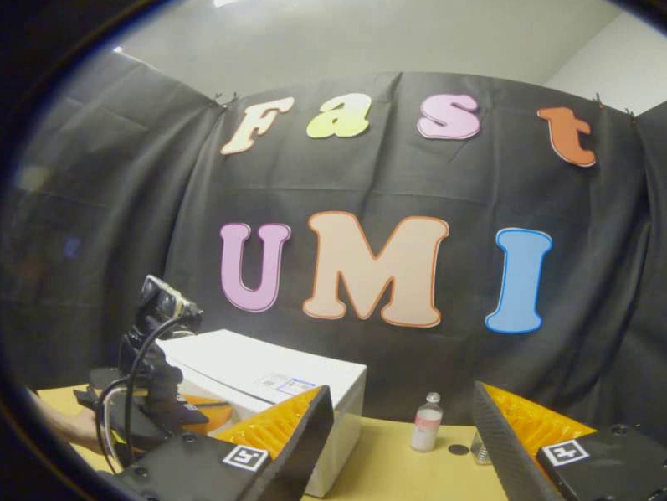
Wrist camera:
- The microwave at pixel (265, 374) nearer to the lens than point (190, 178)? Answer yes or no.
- Yes
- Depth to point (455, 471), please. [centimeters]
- 35.1 cm.
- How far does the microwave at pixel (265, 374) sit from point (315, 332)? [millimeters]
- It's about 278 mm.
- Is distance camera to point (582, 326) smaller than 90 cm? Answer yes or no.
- Yes
